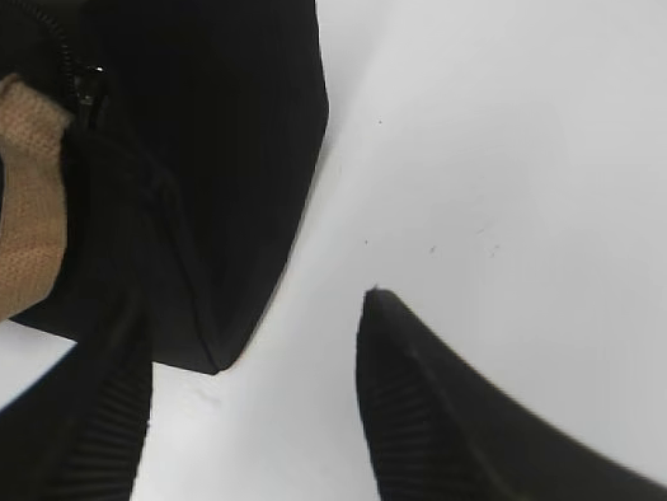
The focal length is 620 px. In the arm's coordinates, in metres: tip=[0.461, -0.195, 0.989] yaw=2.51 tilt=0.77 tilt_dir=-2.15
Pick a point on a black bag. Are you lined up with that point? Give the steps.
Black bag: at (140, 78)
Where the gripper would land if lowered straight down: (271, 401)
Gap right in the picture ≈ -0.033 m
Gap up in the picture ≈ 0.080 m
Picture right, in the arm's axes = (cos(yaw), sin(yaw)) = (cos(2.51), sin(2.51)) = (-0.807, 0.590)
Picture up, in the arm's axes = (-sin(yaw), cos(yaw)) = (-0.590, -0.807)
Move = gap right × picture right + gap up × picture up = -0.033 × (-0.807, 0.590) + 0.080 × (-0.590, -0.807) = (-0.021, -0.084) m
Goal = tip + move = (0.461, -0.195) + (-0.021, -0.084) = (0.440, -0.279) m
Distance to move = √((-0.021)² + (-0.084)²) = 0.087 m
Lined up (within 0.02 m)? 0.087 ≥ 0.02, so no
